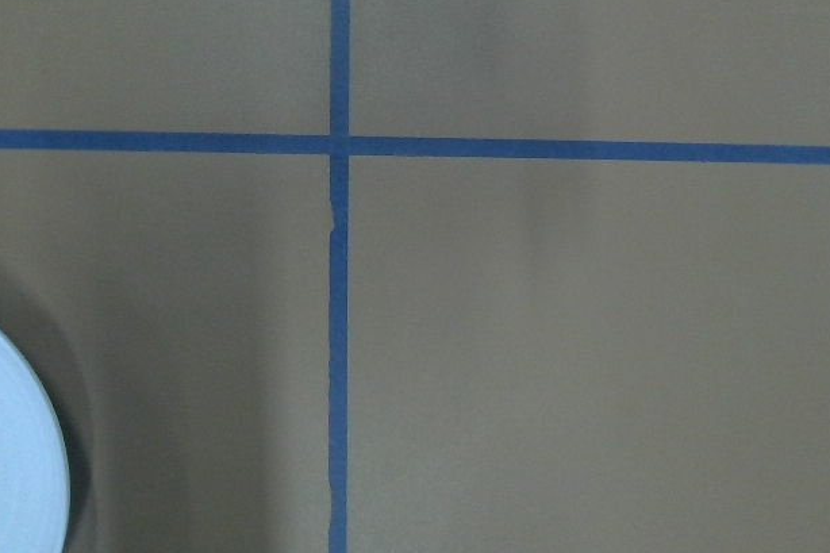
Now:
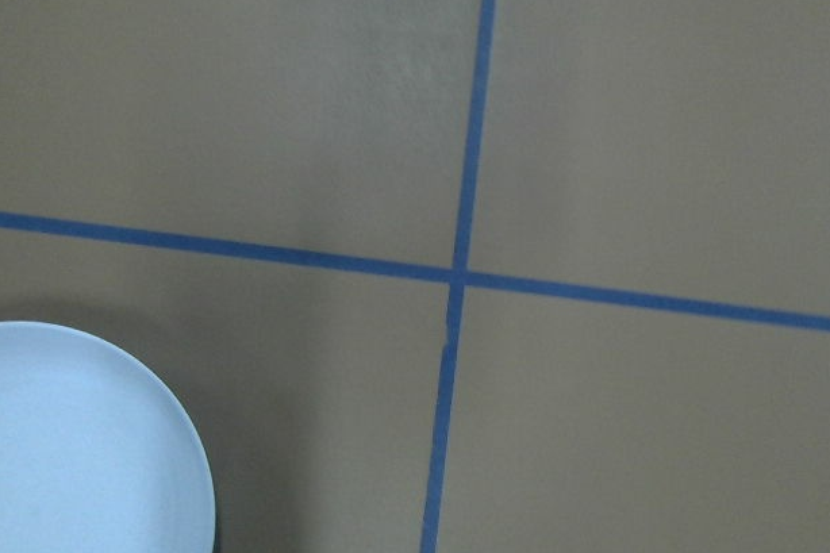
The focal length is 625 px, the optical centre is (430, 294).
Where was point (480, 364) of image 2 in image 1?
[378, 247]
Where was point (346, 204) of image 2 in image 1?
[187, 67]
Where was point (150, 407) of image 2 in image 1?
out of view
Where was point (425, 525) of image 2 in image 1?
[332, 440]
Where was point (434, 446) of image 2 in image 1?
[333, 350]
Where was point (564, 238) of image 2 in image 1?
[466, 81]
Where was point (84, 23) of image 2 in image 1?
out of view
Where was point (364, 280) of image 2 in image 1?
[222, 160]
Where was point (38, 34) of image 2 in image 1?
out of view
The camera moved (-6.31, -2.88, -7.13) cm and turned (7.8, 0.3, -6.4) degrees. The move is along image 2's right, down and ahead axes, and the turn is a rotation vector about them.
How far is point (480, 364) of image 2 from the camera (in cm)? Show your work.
Match in image 1: (378, 247)
Lens distortion: small
Corrected for the turn = (378, 247) rotated by (-7.8, -0.3, 6.4) degrees = (376, 326)
Disparity in x = 376 - 480 = -104 px
Pixels from centre = 376 - 430 = -54 px
Depth = (focal length * move right - pixels from centre * move ahead) / disparity = (625 * (-6.31) - (-54) * (-7.13)) / (-104) = (-3943.75 - 385.02) / (-104) = -4328.77 / (-104) = 41.6 cm
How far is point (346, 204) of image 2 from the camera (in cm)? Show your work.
Match in image 1: (187, 67)
Lens distortion: small
Corrected for the turn = (187, 67) rotated by (-7.8, -0.3, 6.4) degrees = (214, 134)
Disparity in x = 214 - 346 = -132 px
Pixels from centre = 214 - 430 = -216 px
Depth = (focal length * move right - pixels from centre * move ahead) / disparity = (625 * (-6.31) - (-216) * (-7.13)) / (-132) = (-3943.75 - 1540.08) / (-132) = -5483.83 / (-132) = 41.5 cm
